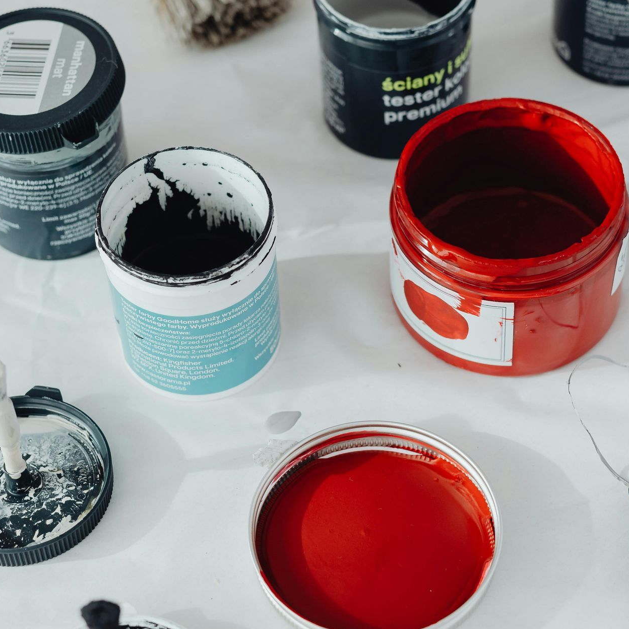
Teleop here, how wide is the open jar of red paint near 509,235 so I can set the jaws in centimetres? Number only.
7.9
